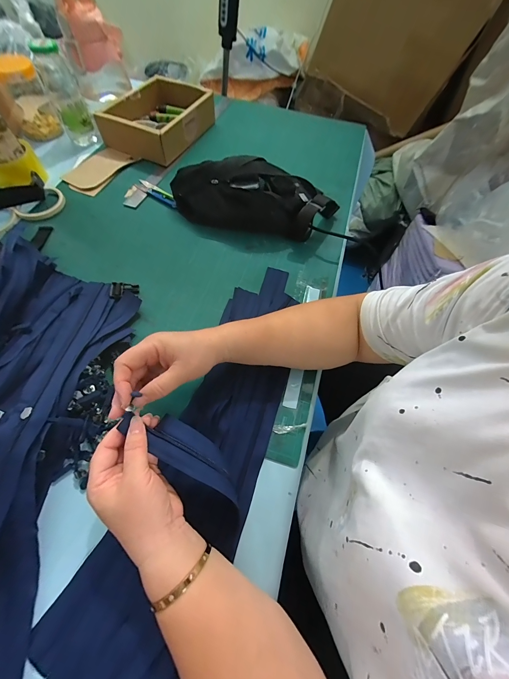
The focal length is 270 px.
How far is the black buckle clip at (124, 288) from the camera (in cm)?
43.8
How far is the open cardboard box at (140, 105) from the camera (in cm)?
64.4
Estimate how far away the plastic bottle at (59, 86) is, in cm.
57.3
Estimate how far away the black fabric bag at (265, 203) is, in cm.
52.0
